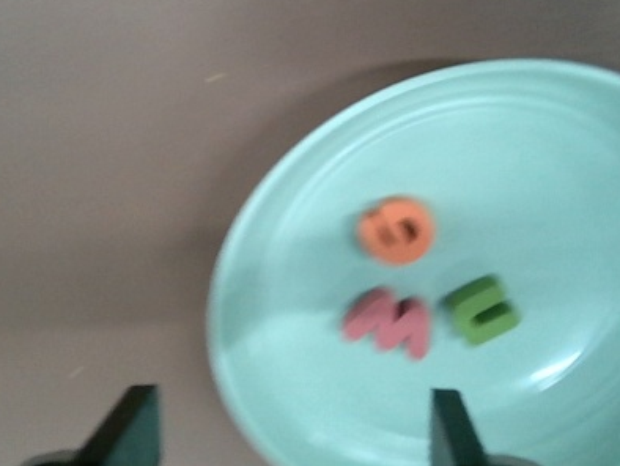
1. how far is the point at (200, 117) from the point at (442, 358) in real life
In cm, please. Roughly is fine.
They're about 14 centimetres apart.
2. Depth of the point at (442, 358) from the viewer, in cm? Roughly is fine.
About 25 centimetres from the camera.
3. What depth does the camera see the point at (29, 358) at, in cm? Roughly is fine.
About 26 centimetres.
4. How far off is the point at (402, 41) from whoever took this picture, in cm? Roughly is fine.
20 centimetres, roughly.
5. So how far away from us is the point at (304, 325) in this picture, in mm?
244 millimetres.
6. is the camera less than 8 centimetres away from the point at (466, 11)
no
